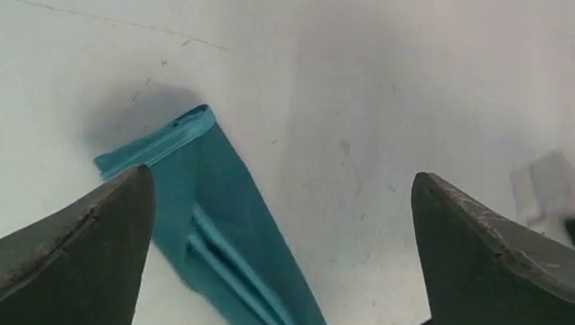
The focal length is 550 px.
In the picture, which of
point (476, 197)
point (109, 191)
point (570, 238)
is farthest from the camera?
point (476, 197)

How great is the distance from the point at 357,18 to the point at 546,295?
355 millimetres

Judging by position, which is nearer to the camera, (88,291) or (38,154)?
(88,291)

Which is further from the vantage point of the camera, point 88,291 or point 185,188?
point 185,188

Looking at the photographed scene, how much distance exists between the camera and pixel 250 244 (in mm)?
316

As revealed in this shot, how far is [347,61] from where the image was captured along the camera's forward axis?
1.300ft

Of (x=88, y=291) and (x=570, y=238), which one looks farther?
(x=570, y=238)

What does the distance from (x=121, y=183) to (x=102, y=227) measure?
0.071 ft

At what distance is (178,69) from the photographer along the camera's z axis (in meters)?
0.313

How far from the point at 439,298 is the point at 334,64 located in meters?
0.281

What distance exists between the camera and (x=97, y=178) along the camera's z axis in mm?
283

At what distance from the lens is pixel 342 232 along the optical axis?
0.385 m

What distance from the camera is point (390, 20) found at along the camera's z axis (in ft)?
1.407

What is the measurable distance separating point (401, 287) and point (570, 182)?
0.743 ft

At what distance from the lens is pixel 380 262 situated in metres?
0.406

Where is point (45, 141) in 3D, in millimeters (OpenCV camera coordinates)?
(-119, -10, 268)

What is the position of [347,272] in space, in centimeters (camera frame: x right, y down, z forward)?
(4.1, 7.6, 38.6)

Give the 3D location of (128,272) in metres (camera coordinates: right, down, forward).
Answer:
(-0.037, 0.025, 0.129)

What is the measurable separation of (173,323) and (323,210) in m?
0.124

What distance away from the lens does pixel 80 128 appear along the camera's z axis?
27.8 centimetres

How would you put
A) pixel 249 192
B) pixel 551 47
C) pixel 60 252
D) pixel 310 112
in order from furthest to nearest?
pixel 551 47 → pixel 310 112 → pixel 249 192 → pixel 60 252

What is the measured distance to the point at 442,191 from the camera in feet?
0.412

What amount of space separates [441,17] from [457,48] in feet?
0.108
